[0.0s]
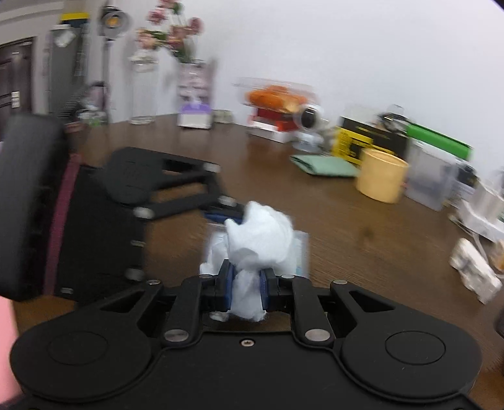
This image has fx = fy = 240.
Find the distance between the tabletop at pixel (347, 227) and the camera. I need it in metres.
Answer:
0.330m.
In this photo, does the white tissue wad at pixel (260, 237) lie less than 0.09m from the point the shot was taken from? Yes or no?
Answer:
No.
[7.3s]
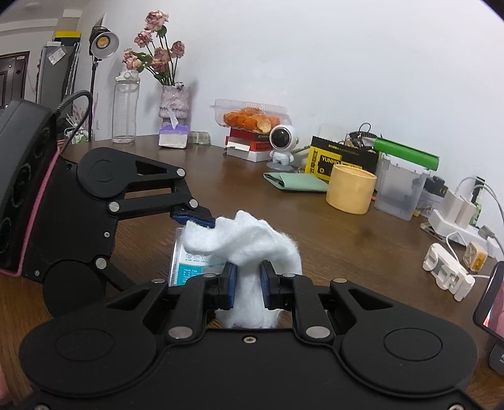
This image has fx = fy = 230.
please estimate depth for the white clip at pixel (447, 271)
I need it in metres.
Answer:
0.230m.
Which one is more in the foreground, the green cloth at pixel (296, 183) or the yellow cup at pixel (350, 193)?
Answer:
The yellow cup.
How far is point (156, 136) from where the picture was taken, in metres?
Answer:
0.991m.
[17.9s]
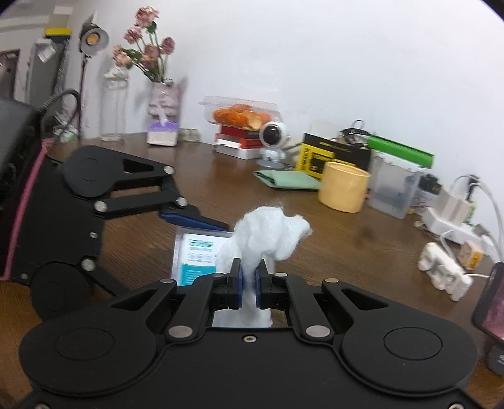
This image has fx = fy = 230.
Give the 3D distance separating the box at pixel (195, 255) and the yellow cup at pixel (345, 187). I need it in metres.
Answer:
0.334m.
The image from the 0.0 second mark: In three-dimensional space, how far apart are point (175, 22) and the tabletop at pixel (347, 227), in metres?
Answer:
1.177m.
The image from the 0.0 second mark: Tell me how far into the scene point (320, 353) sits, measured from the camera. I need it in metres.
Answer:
0.050m.
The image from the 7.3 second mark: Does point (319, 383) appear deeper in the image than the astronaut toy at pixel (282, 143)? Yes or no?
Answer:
No.
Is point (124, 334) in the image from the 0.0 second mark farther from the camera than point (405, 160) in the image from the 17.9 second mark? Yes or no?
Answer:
No.
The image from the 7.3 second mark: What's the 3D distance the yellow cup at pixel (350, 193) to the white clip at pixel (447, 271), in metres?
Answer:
0.243m.
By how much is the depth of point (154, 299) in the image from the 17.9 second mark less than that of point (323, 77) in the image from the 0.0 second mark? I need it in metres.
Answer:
0.583m.
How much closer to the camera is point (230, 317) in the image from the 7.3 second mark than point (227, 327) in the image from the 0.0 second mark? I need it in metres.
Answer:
0.029m.
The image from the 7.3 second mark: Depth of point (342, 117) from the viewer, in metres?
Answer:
0.634m.
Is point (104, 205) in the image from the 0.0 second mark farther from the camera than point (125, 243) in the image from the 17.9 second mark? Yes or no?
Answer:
No.
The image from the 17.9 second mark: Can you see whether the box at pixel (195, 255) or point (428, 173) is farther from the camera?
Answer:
Point (428, 173).
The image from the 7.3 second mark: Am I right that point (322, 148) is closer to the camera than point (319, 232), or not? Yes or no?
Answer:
No.
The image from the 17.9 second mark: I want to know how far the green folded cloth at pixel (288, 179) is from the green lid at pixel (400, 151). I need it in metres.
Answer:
0.258m.
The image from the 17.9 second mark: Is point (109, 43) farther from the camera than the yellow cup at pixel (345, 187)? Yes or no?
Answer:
Yes.
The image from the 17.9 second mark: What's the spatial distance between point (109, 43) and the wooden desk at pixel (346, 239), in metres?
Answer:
1.999m.
